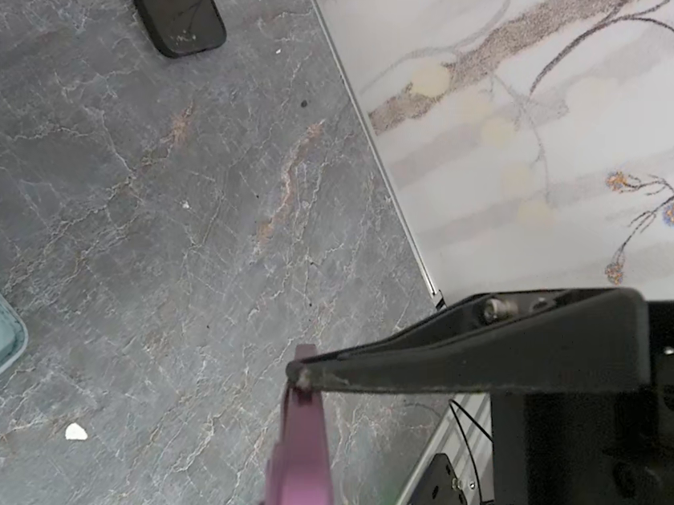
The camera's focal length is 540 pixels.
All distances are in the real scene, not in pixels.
Between the point at (303, 232) and the point at (319, 111), the distance is 13.2 cm.
Comparing the point at (303, 232) with the point at (150, 379), the nearer to the camera is the point at (150, 379).
The scene depth at the point at (319, 111) is 54.8 cm.
As far as I can tell, the point at (359, 87) is 69.6 cm from the camera.
distance from the point at (150, 379) to the point at (198, 42) is roughly 24.6 cm
Between the point at (198, 42) and the point at (45, 191), the greater distance from the camera belongs to the point at (198, 42).
The point at (12, 454) sits 25.6 cm from the camera.
The estimated distance from the point at (359, 87) to the point at (45, 191) is 46.5 cm.
